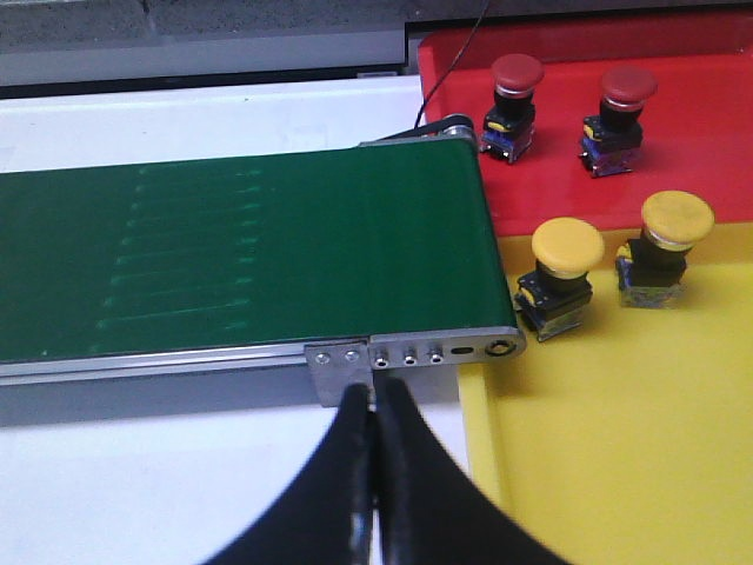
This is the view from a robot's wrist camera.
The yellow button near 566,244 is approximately 1.4 inches in width.
